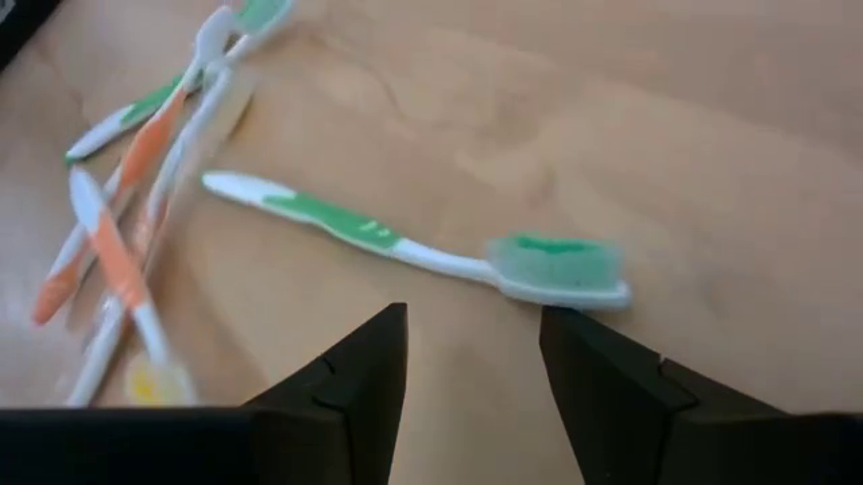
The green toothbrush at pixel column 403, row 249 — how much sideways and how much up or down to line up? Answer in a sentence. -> To aim the arm at the green toothbrush at pixel column 403, row 249, jog it 2.0 cm left and 0.6 cm up.
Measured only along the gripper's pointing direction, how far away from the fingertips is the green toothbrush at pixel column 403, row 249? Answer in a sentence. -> The forward distance from the fingertips along the gripper's axis to the green toothbrush at pixel column 403, row 249 is 3.2 cm.
